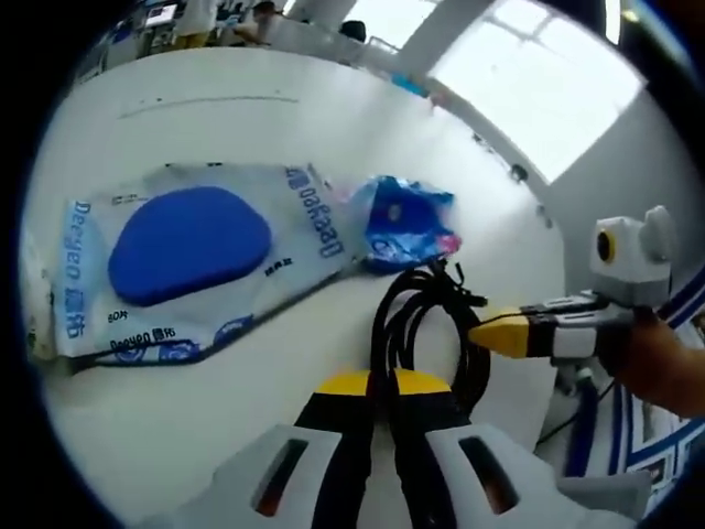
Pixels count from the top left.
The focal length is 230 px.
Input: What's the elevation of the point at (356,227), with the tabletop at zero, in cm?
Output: about 2.4 centimeters
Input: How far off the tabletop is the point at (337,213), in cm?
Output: about 2.2 centimeters
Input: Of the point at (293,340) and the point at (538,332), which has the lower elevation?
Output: the point at (293,340)
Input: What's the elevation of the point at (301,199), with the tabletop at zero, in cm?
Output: about 1.5 centimeters
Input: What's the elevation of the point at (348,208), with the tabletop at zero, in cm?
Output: about 2.6 centimeters
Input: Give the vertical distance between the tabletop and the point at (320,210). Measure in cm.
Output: about 1.9 centimeters
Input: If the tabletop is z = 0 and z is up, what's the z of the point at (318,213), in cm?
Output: about 1.8 centimeters
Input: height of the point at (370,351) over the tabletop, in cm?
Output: about 0.0 centimeters
